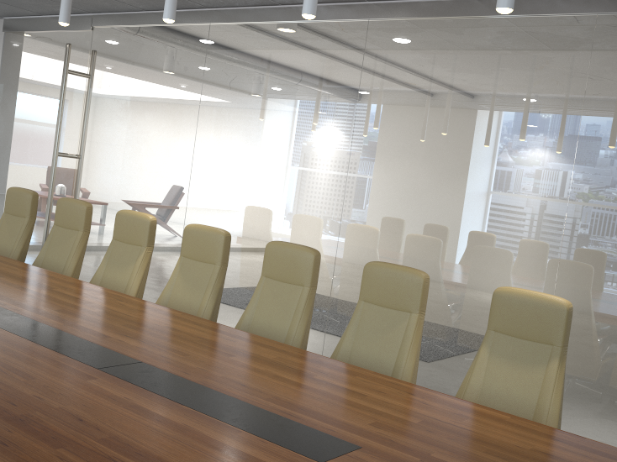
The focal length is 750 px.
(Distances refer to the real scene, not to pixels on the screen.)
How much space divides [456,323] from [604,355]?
1160mm

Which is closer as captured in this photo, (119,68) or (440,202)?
(440,202)

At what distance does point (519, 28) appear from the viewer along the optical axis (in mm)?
5899

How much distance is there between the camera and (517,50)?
19.4ft

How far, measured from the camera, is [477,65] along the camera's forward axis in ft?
20.0

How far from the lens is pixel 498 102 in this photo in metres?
5.98

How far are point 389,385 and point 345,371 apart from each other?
0.26m

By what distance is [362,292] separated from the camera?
15.1ft

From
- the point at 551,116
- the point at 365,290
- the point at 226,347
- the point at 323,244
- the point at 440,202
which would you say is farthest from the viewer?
the point at 323,244

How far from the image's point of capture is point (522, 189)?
231 inches

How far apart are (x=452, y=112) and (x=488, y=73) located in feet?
1.39

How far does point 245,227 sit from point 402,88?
2142 mm

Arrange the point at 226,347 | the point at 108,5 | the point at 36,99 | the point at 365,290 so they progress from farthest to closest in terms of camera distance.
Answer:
the point at 36,99, the point at 108,5, the point at 365,290, the point at 226,347

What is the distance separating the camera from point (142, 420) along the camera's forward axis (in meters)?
2.71

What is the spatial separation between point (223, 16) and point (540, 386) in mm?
5300

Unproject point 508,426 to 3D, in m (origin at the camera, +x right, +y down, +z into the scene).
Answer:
(0.87, 0.85, 3.30)

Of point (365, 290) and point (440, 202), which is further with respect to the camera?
point (440, 202)

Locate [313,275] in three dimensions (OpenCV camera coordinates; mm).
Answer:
(29, 292, 4862)

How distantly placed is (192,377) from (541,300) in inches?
75.5

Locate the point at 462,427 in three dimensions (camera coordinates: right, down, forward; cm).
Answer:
(65, 83, 319)

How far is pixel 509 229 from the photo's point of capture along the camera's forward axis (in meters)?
5.91

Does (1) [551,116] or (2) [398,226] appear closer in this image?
(1) [551,116]

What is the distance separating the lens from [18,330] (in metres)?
3.72
